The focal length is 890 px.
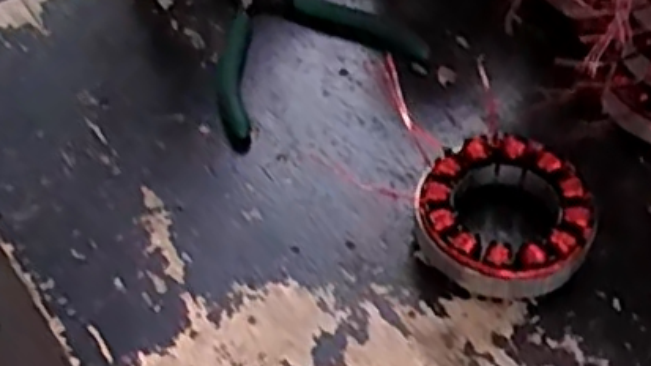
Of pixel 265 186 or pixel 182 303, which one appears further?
pixel 265 186

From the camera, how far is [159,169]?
499 mm

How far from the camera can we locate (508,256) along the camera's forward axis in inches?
16.50

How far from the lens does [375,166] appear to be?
19.52 inches

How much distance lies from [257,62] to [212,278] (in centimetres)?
15.9

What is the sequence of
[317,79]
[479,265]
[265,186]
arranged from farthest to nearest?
[317,79], [265,186], [479,265]

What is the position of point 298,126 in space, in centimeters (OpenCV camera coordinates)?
(-1.5, -3.2, 50.9)

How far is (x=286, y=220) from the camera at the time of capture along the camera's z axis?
1.543ft

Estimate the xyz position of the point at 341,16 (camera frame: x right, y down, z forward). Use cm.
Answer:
(1.1, -10.9, 57.9)

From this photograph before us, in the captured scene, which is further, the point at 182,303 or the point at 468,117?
the point at 468,117

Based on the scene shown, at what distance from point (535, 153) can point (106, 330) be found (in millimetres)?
232

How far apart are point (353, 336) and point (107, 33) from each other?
0.871 ft

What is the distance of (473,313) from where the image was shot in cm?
43.0

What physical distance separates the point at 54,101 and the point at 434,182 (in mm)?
227

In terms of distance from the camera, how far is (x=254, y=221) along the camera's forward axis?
1.540ft

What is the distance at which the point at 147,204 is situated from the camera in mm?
474

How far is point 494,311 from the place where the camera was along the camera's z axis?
0.431 metres

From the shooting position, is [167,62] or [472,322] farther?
[167,62]

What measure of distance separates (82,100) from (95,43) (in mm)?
47

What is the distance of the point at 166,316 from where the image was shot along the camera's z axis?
42.9 cm

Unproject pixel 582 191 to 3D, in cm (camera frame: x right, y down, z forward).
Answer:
(12.9, 0.4, 44.1)

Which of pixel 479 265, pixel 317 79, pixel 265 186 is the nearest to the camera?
pixel 479 265

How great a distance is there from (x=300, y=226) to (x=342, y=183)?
1.45 inches
